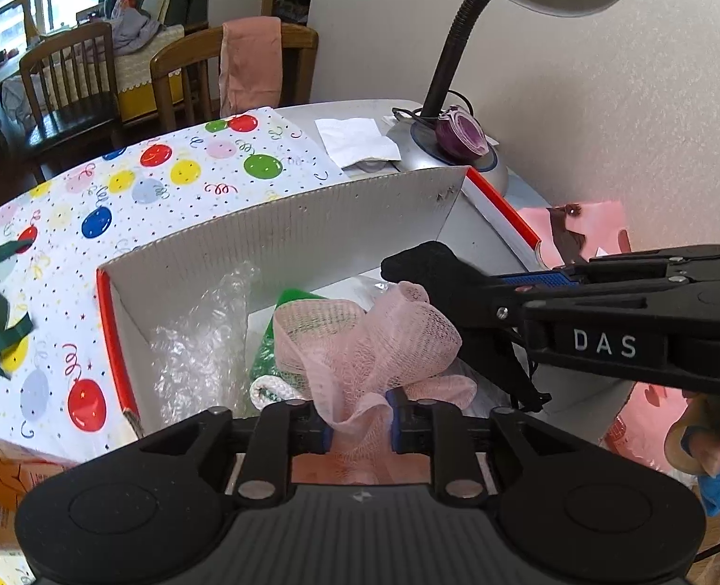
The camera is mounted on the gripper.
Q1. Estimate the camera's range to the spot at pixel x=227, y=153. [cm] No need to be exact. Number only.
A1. 39

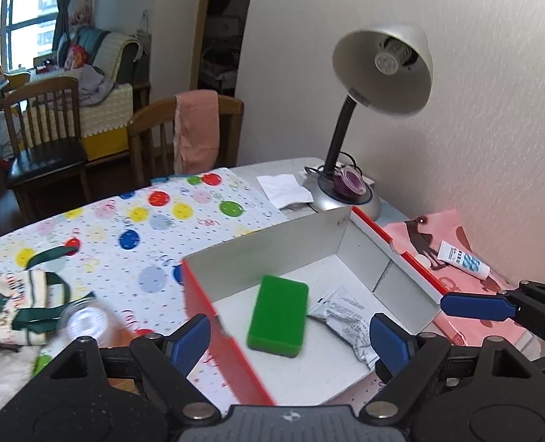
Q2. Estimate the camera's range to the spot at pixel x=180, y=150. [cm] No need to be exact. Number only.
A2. 106

